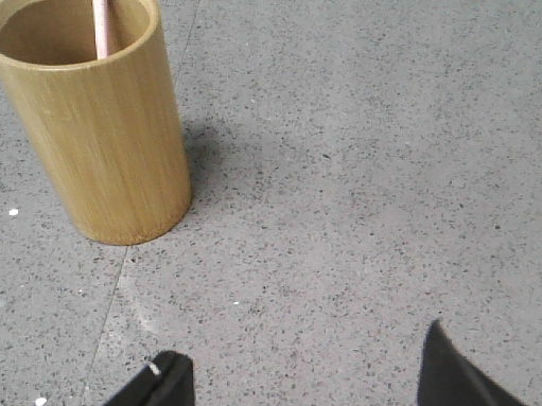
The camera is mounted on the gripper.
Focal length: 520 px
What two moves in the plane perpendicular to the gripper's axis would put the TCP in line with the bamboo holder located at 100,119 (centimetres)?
left 9.6 centimetres, then up 3.8 centimetres

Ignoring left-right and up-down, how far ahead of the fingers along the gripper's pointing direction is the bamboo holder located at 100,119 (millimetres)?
155 millimetres

